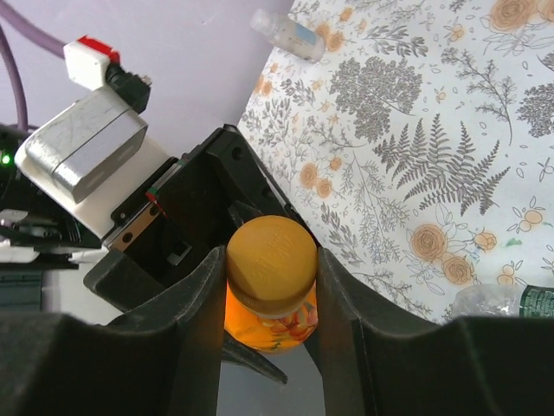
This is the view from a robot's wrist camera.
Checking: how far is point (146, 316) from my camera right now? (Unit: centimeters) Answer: Around 7.5 cm.
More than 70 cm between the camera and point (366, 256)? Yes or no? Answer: no
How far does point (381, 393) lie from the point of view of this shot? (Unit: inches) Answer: Looks like 2.3 in.
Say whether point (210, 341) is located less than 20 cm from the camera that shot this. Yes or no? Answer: yes
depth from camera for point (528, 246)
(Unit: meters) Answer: Close to 0.292 m.
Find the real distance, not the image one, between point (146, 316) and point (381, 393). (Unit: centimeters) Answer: Somewhere around 5.0 cm.
